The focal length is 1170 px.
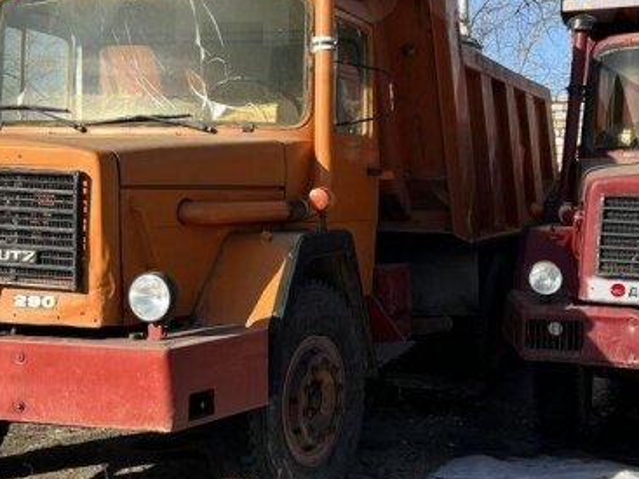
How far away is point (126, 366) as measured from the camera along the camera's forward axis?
14.5 ft

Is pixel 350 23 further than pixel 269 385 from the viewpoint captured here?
Yes

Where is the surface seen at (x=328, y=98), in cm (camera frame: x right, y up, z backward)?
(4, 68, -560)

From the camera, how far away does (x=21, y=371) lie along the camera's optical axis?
4587 mm

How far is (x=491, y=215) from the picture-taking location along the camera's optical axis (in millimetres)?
8507

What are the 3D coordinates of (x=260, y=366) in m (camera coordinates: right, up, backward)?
(-0.24, -0.52, -4.83)

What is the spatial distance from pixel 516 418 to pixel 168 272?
12.5 ft

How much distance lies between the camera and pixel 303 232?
5368 millimetres

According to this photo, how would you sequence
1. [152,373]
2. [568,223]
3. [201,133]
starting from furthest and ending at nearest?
[568,223] > [201,133] > [152,373]

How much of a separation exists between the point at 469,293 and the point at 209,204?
3337 mm

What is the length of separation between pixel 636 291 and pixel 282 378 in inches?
89.7

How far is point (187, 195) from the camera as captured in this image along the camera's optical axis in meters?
4.99

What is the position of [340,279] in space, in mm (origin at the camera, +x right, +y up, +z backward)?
(102, -196, -5763)

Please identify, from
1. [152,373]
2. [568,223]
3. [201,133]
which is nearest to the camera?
[152,373]

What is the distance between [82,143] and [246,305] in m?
0.98

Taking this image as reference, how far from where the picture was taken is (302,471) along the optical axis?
530 centimetres

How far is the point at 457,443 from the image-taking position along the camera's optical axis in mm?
7149

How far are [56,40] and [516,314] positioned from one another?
2.93 metres

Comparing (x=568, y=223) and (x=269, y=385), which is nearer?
(x=269, y=385)

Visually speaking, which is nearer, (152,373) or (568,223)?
(152,373)

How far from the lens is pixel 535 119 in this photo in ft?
35.2

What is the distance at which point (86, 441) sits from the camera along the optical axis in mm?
7026

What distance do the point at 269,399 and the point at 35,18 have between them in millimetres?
2469
